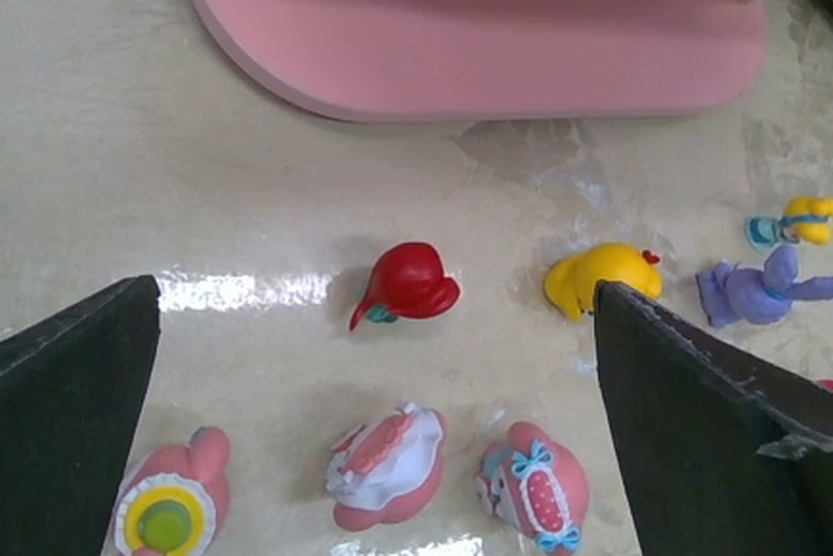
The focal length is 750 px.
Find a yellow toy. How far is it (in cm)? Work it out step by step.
Pixel: (574, 279)
Opposite edges: (548, 295), (658, 262)
Apparent size = √((658 - 548)² + (295 - 262)²) = 115 px
True size ≈ 6.1 cm
Depth = focal length · true size / apparent size = 750 · 6.1 / 115 = 39.8 cm
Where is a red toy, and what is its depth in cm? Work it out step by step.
Pixel: (407, 285)
Opposite edges: (395, 246), (406, 316)
Apparent size = √((406 - 395)² + (316 - 246)²) = 71 px
True size ≈ 3.1 cm
Depth = focal length · true size / apparent size = 750 · 3.1 / 71 = 32.7 cm
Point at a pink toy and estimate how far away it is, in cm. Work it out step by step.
Pixel: (530, 482)
Opposite edges: (487, 451), (583, 519)
Apparent size = √((583 - 487)² + (519 - 451)²) = 118 px
True size ≈ 5.3 cm
Depth = focal length · true size / apparent size = 750 · 5.3 / 118 = 33.7 cm
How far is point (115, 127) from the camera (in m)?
0.34
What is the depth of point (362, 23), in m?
0.38
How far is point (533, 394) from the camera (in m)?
0.39
